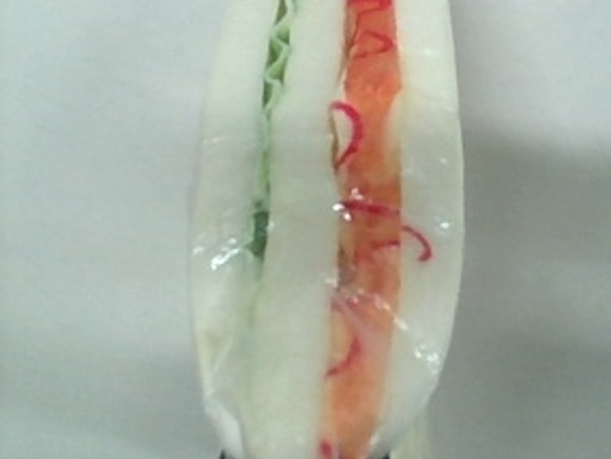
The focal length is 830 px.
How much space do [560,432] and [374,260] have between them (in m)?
0.150

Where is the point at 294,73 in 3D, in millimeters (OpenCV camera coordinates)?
(-2, -31, 162)

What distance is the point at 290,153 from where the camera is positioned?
152 millimetres

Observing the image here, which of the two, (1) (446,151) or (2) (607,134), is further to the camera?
(2) (607,134)

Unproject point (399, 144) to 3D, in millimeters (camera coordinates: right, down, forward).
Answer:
(17, -16, 151)

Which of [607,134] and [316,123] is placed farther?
[607,134]

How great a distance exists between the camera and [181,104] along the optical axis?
24.8 cm

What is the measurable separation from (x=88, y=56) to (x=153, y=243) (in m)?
0.059

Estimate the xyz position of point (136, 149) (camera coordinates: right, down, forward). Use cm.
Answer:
(-5.0, -2.5, 25.3)

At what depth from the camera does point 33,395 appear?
0.919 ft

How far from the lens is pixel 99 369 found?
275 mm

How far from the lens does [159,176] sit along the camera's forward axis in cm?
25.5

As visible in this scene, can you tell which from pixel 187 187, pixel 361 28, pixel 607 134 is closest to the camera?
pixel 361 28

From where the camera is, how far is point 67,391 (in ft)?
0.913

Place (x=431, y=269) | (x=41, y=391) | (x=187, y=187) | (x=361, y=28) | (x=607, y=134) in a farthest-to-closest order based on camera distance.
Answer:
(x=41, y=391), (x=187, y=187), (x=607, y=134), (x=361, y=28), (x=431, y=269)

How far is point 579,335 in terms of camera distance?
0.252 m

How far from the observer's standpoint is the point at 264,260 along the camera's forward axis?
0.475 ft

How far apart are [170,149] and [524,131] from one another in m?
0.105

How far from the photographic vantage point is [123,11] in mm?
242

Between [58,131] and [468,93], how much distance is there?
0.122m

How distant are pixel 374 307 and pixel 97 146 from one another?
14.2 centimetres

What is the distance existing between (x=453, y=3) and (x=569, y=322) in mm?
103
